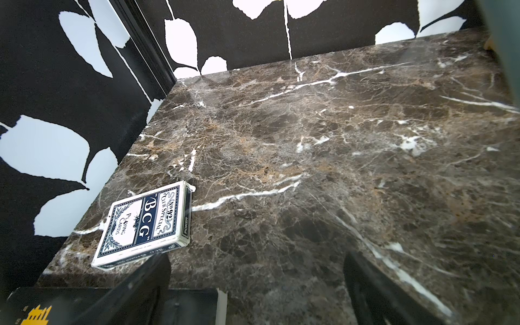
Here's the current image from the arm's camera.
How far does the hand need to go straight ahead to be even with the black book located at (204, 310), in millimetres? 7
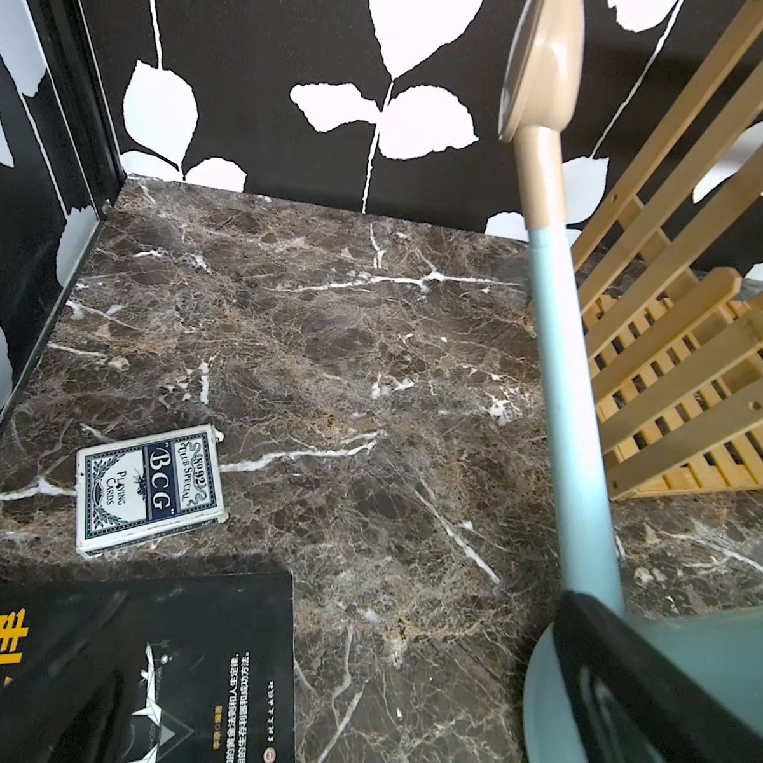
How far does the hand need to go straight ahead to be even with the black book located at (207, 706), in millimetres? 69
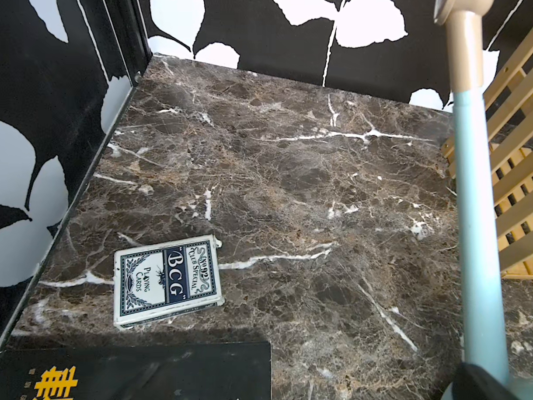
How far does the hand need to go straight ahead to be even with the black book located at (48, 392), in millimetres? 74
